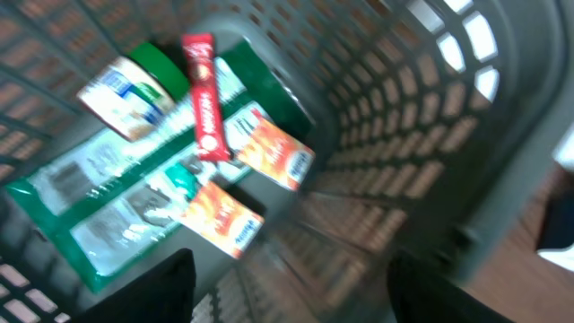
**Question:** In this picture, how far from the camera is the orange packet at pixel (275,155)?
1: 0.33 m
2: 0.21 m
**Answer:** 1

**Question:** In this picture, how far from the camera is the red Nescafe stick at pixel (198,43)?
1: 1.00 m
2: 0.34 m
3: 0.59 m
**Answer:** 2

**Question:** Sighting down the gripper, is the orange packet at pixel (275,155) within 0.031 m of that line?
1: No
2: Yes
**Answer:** 1

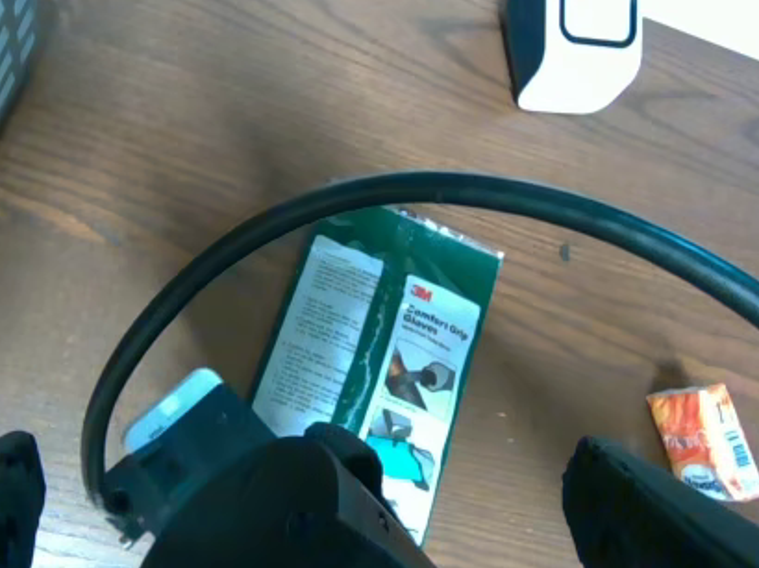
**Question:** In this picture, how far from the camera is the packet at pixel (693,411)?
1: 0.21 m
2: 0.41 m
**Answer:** 2

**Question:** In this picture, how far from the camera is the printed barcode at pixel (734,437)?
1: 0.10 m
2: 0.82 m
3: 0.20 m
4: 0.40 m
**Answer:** 4

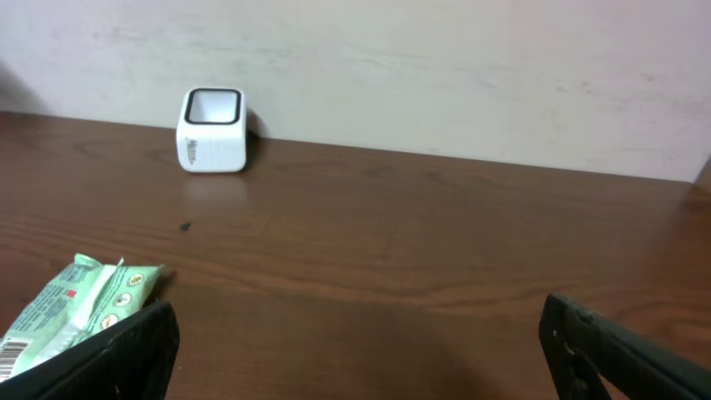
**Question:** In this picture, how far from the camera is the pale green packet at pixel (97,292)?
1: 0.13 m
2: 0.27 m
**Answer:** 2

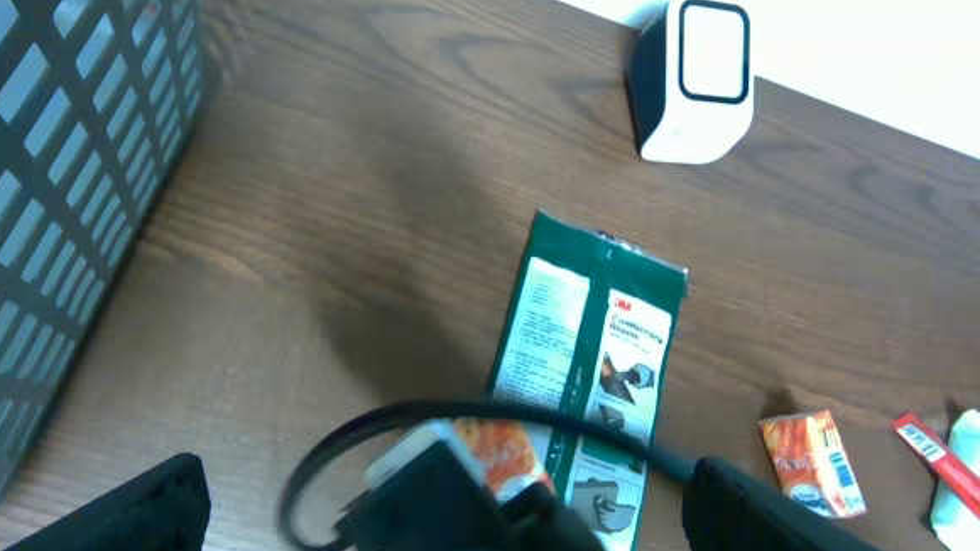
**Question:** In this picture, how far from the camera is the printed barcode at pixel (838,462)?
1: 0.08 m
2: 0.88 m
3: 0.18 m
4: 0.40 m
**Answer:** 4

